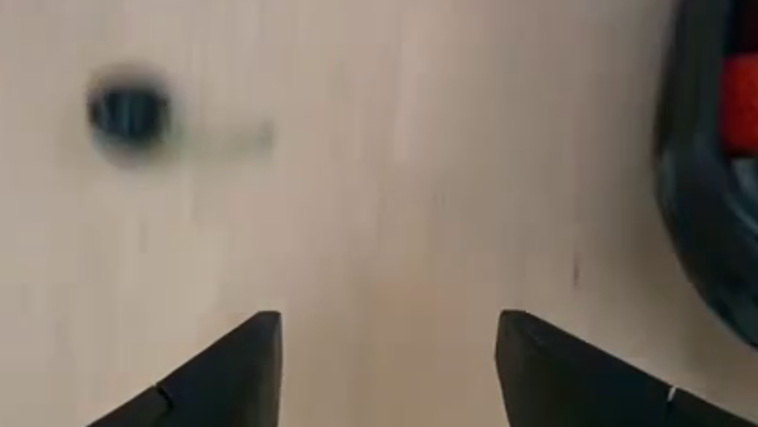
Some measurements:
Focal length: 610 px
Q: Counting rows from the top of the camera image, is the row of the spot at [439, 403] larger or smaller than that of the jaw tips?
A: Larger.
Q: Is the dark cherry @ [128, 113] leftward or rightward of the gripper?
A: left
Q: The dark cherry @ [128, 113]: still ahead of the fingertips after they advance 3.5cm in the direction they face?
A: Yes.
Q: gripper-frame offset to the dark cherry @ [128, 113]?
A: Left: 6.6cm; up: 3.0cm; forward: 7.8cm.
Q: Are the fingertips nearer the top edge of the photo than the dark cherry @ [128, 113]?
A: No.
